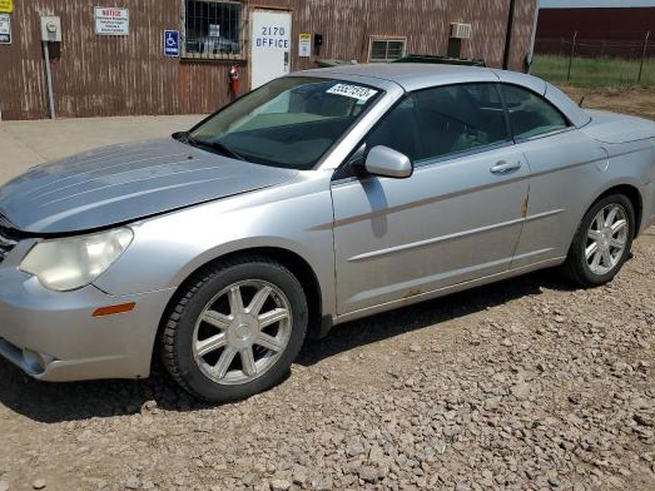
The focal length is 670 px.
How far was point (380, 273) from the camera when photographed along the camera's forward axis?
3579 millimetres

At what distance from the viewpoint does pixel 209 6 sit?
1354 centimetres

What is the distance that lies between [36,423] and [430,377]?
6.30ft

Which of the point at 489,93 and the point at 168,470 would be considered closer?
the point at 168,470

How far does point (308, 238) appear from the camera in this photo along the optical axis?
3.24 metres

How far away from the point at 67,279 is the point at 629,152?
3749 millimetres

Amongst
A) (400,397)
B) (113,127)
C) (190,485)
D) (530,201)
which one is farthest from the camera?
(113,127)

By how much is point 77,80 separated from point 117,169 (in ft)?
32.6

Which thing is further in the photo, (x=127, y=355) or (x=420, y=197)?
(x=420, y=197)

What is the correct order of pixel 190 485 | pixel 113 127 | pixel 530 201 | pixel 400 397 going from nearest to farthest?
pixel 190 485, pixel 400 397, pixel 530 201, pixel 113 127

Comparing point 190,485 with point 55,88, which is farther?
point 55,88

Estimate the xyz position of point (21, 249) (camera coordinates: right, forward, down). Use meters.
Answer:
(-1.34, 2.94, 0.02)

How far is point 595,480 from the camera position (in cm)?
280

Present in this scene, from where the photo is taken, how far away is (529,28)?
64.2 ft

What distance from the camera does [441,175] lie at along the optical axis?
12.2 feet

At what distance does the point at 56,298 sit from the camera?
2.77 m

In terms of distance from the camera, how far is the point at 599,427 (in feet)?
10.4

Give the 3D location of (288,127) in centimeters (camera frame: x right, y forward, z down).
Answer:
(-23, 390, -69)

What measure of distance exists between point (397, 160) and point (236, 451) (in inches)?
60.7

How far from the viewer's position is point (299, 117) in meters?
3.97

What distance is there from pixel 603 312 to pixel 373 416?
2049 mm

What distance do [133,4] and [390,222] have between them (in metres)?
10.8

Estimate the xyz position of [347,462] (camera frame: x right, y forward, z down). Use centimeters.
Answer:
(8, 286, 91)
